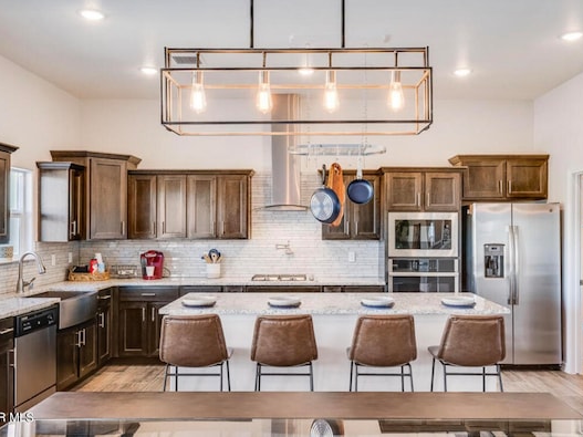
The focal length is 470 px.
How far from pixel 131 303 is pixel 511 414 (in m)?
4.44

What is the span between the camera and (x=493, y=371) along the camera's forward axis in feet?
11.8

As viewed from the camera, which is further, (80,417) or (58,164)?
(58,164)

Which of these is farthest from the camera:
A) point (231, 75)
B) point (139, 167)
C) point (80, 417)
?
point (139, 167)

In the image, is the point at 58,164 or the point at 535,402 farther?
the point at 58,164

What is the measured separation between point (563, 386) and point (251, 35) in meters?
4.33

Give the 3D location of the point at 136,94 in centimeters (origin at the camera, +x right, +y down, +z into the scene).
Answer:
(-186, -150, 572)

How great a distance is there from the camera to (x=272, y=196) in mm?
5576

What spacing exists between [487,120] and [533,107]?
60 centimetres

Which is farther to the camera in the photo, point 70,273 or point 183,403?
point 70,273

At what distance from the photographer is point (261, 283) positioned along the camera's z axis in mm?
5167

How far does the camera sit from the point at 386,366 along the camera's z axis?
302cm

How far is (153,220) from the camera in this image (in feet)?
18.3

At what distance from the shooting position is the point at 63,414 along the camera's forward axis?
1680mm

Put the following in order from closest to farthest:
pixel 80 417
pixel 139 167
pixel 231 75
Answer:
pixel 80 417 → pixel 231 75 → pixel 139 167

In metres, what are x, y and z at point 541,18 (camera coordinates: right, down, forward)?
(1.90, -1.52, 3.45)

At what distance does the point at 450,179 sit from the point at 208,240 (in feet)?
9.86

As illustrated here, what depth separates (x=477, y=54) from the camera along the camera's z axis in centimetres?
423

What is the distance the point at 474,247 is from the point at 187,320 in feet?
10.9

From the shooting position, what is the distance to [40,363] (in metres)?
3.87

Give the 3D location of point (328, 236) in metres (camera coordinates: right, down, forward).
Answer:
(0.44, 0.21, 5.53)

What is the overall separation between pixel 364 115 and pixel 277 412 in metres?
4.63

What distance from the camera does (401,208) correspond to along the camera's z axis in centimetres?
521
